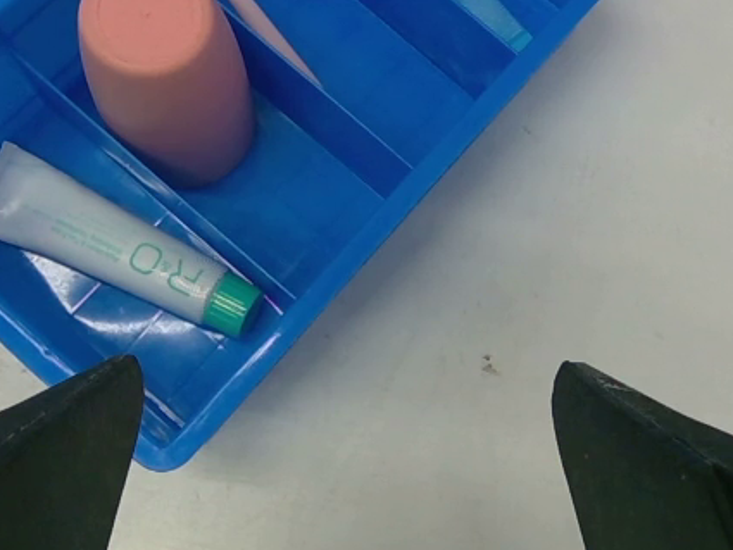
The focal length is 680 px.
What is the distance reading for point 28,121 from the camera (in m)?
0.355

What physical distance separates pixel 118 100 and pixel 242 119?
67 mm

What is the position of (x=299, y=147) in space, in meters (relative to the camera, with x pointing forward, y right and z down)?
(0.375, -0.037, -0.070)

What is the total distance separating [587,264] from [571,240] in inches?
0.64

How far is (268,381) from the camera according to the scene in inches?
13.90

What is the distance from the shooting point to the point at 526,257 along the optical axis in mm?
382

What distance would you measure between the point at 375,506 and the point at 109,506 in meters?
0.238

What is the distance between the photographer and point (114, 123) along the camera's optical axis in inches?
11.98

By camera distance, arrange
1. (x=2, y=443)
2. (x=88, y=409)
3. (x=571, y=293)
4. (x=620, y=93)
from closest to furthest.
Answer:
(x=2, y=443)
(x=88, y=409)
(x=571, y=293)
(x=620, y=93)

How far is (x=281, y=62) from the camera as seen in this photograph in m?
0.329

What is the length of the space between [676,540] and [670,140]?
0.363 m

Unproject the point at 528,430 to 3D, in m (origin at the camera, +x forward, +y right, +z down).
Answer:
(0.364, 0.087, 0.083)

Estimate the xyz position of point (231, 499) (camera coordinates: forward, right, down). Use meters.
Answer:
(0.340, -0.068, 0.113)

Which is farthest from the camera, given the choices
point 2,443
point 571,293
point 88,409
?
point 571,293

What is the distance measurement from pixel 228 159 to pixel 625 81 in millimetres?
241

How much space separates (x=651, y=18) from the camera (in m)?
0.422

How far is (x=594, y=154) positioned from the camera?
0.400 meters

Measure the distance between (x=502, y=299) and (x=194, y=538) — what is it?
204 mm

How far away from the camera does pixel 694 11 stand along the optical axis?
1.399 feet

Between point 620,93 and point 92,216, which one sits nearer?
point 92,216

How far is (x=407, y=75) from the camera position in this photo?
0.391 meters

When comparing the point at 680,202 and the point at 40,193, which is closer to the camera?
the point at 40,193

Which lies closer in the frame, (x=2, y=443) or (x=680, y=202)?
(x=2, y=443)
